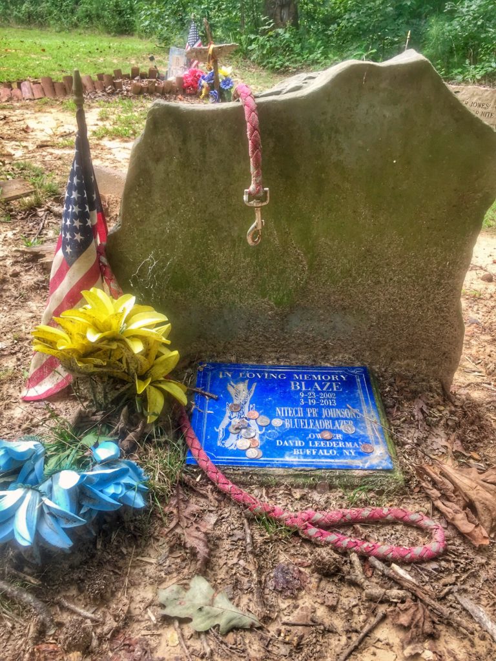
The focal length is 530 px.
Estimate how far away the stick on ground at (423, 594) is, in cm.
65.3
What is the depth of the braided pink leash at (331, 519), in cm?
73.3
